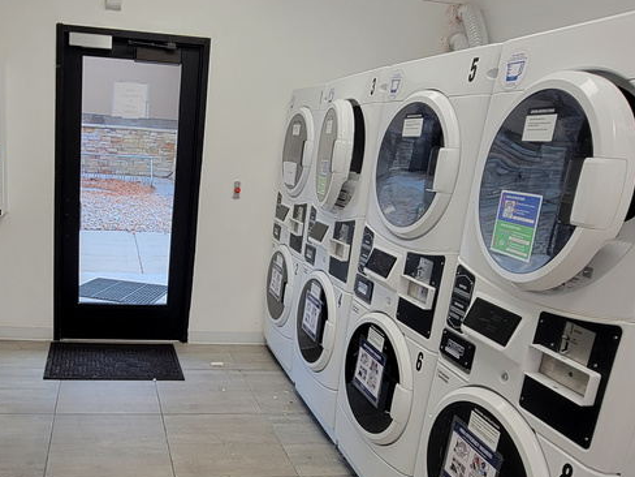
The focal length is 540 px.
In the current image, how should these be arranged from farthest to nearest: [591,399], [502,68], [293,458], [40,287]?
[40,287], [293,458], [502,68], [591,399]

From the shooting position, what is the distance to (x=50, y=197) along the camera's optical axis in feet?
11.5

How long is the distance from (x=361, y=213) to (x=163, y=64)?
6.30ft

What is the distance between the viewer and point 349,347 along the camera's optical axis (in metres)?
2.74

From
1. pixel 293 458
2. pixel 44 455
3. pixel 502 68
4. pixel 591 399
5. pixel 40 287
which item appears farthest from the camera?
pixel 40 287

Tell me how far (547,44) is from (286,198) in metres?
2.22

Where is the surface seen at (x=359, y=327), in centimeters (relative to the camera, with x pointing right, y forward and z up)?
(17, 265, -43)

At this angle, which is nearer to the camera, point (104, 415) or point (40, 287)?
point (104, 415)

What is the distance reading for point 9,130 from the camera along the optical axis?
11.0 feet

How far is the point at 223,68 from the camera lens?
3.86m

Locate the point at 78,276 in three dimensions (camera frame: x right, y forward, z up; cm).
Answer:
(-179, 372, -28)

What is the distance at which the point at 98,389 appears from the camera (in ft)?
10.3

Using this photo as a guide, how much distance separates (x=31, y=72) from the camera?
11.0 feet

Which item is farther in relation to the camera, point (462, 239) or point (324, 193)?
point (324, 193)

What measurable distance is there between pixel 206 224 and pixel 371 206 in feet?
5.45

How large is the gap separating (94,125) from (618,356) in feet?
10.8

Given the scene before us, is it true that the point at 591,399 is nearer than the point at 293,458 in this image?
Yes

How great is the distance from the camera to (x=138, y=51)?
11.9 ft

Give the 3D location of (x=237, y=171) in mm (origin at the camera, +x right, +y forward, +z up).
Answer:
(-624, 4010, 486)

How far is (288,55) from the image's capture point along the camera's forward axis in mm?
4022

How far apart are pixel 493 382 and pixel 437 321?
0.37m

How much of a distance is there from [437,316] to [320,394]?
1.15m

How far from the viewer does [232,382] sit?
3.56 meters
